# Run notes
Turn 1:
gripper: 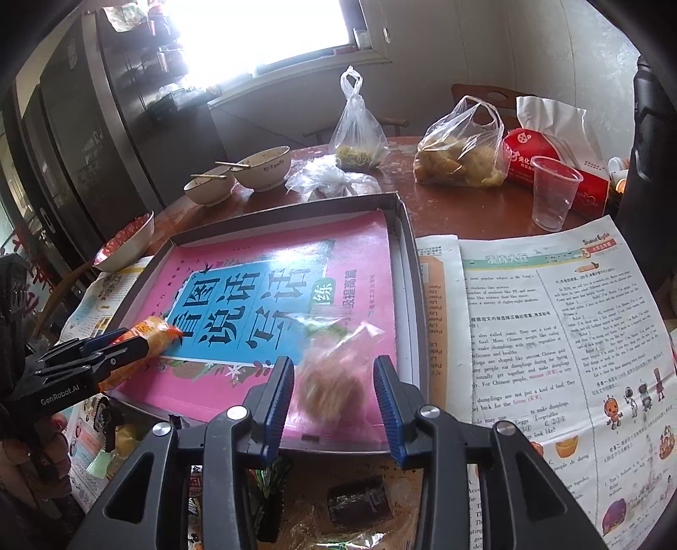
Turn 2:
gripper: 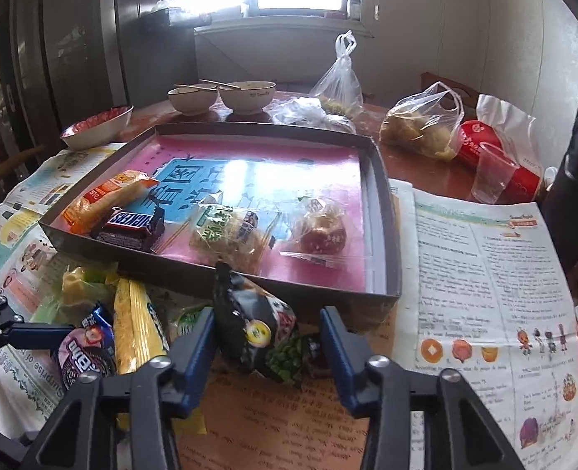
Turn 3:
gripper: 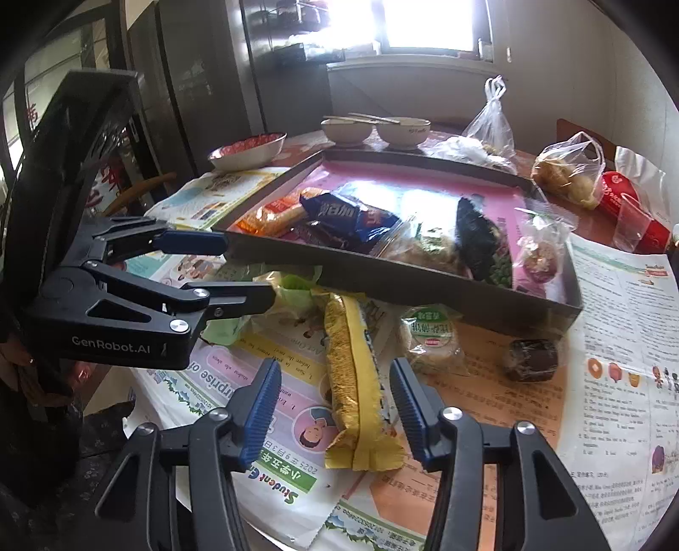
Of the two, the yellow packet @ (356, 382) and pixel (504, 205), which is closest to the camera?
yellow packet @ (356, 382)

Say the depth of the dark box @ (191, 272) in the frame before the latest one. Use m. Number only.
0.137

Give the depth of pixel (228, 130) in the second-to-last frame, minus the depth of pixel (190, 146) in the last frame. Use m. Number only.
-0.654

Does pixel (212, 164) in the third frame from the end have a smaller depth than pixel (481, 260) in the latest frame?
No.

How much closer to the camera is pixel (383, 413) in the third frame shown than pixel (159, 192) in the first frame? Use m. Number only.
0.655

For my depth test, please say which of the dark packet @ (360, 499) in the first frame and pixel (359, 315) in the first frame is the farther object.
pixel (359, 315) in the first frame

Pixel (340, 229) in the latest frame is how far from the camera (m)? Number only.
0.186

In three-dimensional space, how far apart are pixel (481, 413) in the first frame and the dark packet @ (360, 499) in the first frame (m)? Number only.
0.086

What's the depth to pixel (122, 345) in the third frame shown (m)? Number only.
0.071

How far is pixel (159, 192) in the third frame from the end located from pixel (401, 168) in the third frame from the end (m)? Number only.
0.893

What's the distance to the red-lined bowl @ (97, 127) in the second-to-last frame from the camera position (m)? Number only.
0.335

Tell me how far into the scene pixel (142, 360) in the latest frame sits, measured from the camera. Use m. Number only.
0.077

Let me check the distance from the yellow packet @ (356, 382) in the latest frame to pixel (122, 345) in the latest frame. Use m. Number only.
0.103

